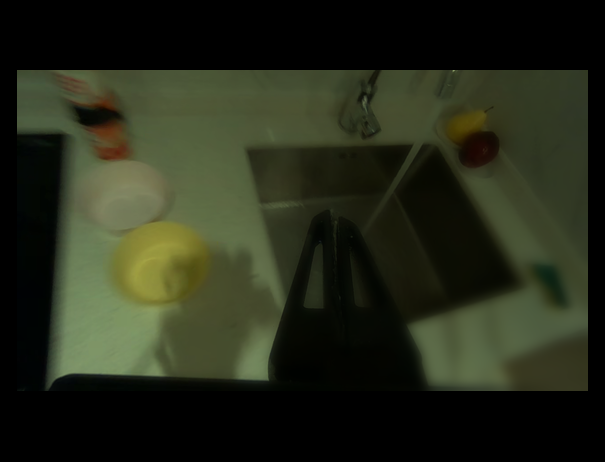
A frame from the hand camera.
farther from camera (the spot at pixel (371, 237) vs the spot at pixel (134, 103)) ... the spot at pixel (371, 237)
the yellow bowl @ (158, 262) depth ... 42.0 centimetres
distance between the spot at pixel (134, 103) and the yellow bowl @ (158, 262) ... 32.0 centimetres
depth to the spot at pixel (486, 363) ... 46.8 centimetres
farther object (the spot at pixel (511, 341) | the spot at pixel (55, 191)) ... the spot at pixel (511, 341)
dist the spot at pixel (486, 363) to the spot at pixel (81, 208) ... 67.5 centimetres
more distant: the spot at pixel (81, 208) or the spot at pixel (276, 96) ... the spot at pixel (276, 96)
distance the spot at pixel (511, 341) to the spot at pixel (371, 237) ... 40.9 centimetres
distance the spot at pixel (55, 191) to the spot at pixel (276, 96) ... 42.8 centimetres
